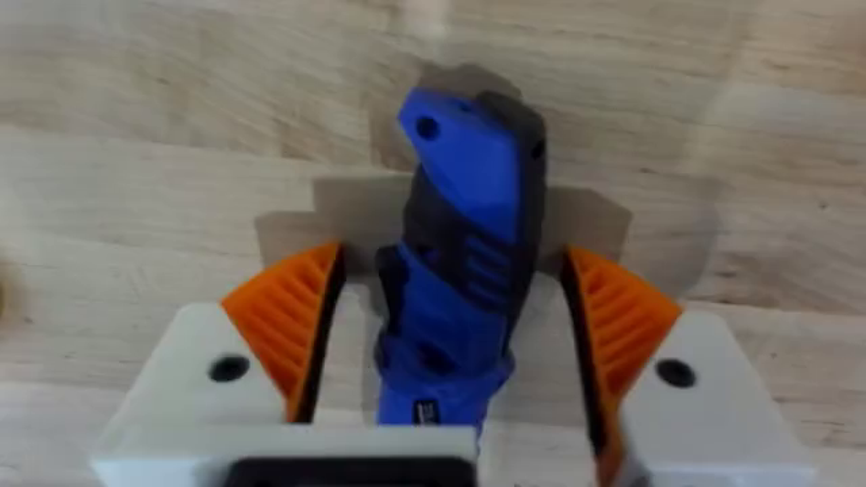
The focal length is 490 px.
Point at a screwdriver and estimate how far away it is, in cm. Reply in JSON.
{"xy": [460, 232], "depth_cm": 15.2}
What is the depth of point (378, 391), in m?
0.244
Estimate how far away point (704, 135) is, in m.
0.174
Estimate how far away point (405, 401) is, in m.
0.187
